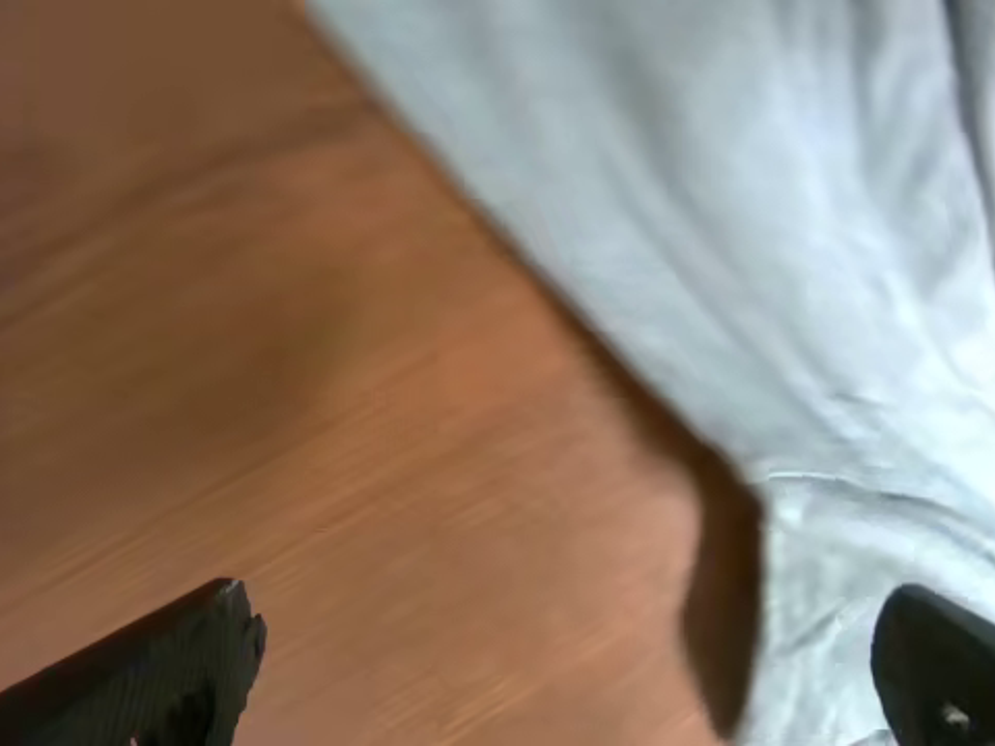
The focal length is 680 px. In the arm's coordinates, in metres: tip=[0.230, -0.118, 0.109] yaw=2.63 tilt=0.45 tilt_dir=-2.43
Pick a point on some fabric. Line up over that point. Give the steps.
Fabric: pixel (867, 204)
Spot straight below the gripper: (503, 477)
Error right in the image: about 0.114 m
Error up in the image: about 0.088 m
Image right, in the arm's axes = (cos(yaw), sin(yaw)) = (cos(2.63), sin(2.63)) = (-0.872, 0.490)
Image up, in the arm's axes = (-sin(yaw), cos(yaw)) = (-0.490, -0.872)
Move = error right * image right + error up * image up = 0.114 * (-0.872, 0.490) + 0.088 * (-0.490, -0.872) = (-0.143, -0.021) m
New position = tip + move = (0.230, -0.118) + (-0.143, -0.021) = (0.087, -0.139) m
Length of the move = sqrt((-0.143)^2 + (-0.021)^2) = 0.145 m
Lined up already (within 0.02 m)? 0.145 >= 0.02, so no
